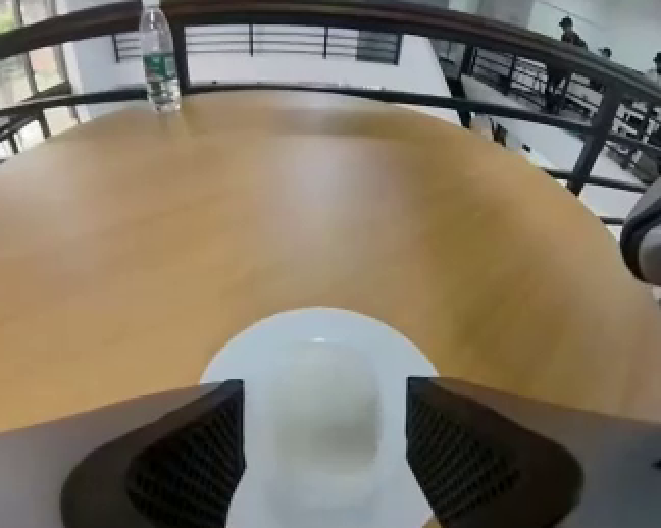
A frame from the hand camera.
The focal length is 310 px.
> Estimate the depth separation of the spot at pixel x=566, y=98 relative to the spot at pixel x=253, y=325.
Just about 343.4 cm.
> Estimate the distance from the camera to the spot at pixel x=143, y=310.
Estimated at 21.4 cm.
> what depth is the spot at pixel x=560, y=353 at
Roughly 21.5 cm.
> Along the camera's depth axis, how much farther is the spot at pixel x=549, y=74 than the spot at pixel x=123, y=188?
by 338.2 cm
> Along the viewing direction, how far away is the spot at pixel x=504, y=88?
It's 459.5 cm away.
> I need the actual distance from the spot at pixel x=504, y=88 to the spot at pixel x=560, y=353, not the on-screen one.
Approximately 618.9 cm.
> Give me the direct distance from the spot at pixel x=566, y=98 to the spot at pixel x=143, y=310.
Estimated: 569.4 cm.
